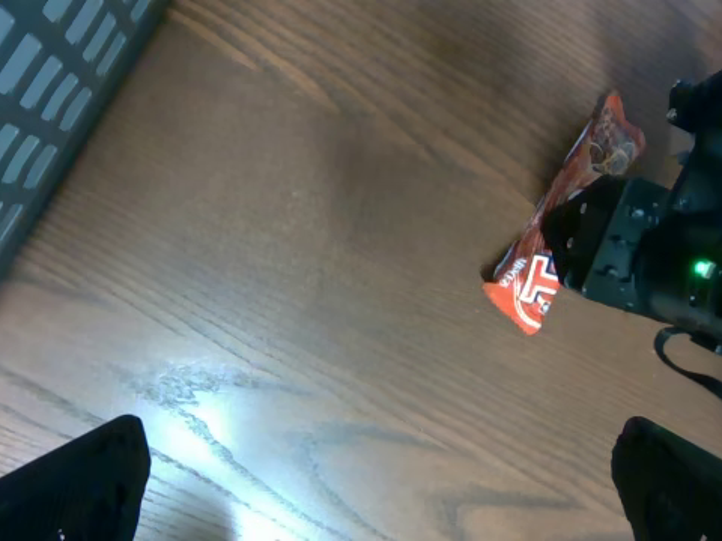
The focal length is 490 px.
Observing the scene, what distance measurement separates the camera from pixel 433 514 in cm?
34.2

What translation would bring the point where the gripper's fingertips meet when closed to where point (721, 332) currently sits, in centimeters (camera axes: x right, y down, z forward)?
(14.1, -0.9, 9.2)

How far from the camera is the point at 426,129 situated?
13.54 inches

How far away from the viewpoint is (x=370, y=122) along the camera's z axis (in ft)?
1.114

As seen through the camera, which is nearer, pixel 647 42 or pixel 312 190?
pixel 312 190

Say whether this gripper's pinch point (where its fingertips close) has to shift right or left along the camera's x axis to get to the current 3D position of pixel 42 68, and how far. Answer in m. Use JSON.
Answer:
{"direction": "left", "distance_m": 0.142}

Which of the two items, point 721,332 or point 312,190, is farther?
point 312,190

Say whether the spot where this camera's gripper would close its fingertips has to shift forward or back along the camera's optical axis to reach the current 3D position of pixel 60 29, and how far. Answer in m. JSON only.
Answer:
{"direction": "forward", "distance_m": 0.119}

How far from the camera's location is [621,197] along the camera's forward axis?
0.767 ft

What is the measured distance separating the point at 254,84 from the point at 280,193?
0.245ft

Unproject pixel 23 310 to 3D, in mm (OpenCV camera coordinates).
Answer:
(-213, 25, 315)

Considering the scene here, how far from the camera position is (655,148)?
0.362m

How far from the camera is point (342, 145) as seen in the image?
337 millimetres

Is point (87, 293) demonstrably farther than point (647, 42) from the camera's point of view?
No

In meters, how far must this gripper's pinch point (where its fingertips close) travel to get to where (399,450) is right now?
0.263

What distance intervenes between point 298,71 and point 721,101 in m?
0.248

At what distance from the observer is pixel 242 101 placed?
330 millimetres

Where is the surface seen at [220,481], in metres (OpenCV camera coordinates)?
(-0.093, 0.141, 0.327)

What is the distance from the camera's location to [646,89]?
0.362 m

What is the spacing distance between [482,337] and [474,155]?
5.14 inches

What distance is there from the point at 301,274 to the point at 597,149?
23.1 cm

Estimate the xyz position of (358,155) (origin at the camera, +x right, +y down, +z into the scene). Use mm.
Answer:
(-1, -80, 339)

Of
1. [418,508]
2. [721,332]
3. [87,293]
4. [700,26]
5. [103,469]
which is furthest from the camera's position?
[700,26]

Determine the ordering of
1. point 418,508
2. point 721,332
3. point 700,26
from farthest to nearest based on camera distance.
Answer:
point 700,26, point 418,508, point 721,332

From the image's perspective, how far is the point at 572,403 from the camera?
354 millimetres

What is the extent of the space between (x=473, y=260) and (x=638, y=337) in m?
0.143

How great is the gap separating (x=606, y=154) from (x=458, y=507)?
27.7 centimetres
